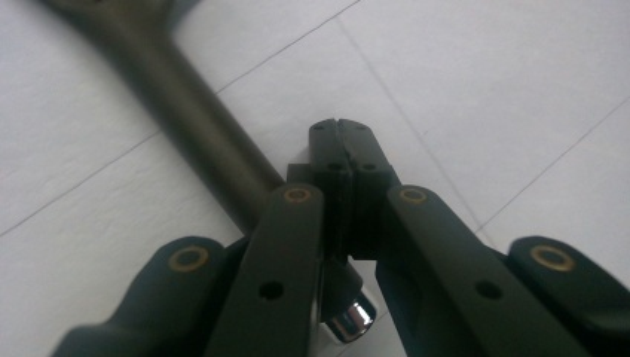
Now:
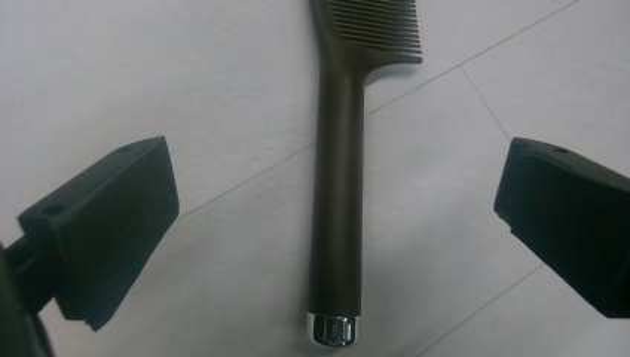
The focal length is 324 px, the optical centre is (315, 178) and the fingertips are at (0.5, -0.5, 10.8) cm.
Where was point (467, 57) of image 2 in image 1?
[343, 6]
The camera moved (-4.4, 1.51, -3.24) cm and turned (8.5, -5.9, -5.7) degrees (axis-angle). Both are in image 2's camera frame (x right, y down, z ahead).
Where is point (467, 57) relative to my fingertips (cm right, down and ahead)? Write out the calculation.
Match in image 1: (343, 6)
Lens distortion: small
Without the rotation = (343, 6) rotated by (-8.5, 5.9, 5.7) degrees = (388, 66)
Disparity in x = 388 − 467 = -79 px
Pixels from centre = 388 − 315 = 73 px
Depth = (focal length × move right − pixels from centre × move ahead) / disparity = (324 × (-4.4) − 73 × (-3.24)) / (-79) = (-1425.6 − (-236.52)) / (-79) = -1189.08 / (-79) = 15.1 cm
Right of the camera = (x − centre x) × depth / focal length = (467 − 315) × 15.1 / 324 = 7.1 cm
Down from the camera = (y − centre y) × depth / focal length = (57 − 178) × 15.1 / 324 = -5.6 cm
Offset = (right, down, depth) − fingertips = (7.1, -5.6, 15.1) − (0.5, -0.5, 10.8) = (6.6, -5.1, 4.3) cm
Between the fingers? no
